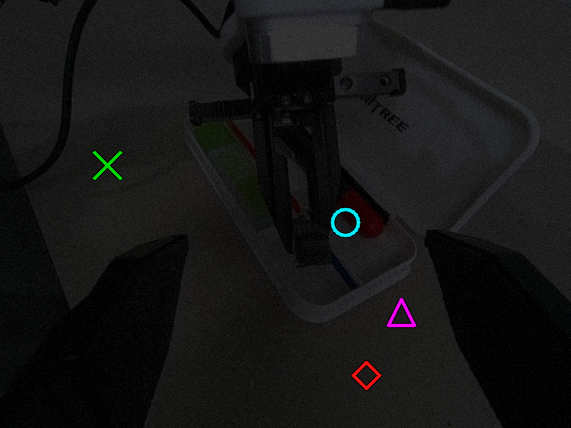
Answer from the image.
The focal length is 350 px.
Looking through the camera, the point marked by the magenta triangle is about 20 cm away.
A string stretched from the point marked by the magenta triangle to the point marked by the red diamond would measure 4 cm.
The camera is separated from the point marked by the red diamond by 18 cm.
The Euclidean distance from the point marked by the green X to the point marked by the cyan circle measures 19 cm.
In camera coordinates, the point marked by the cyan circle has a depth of 24 cm.
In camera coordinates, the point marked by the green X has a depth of 28 cm.
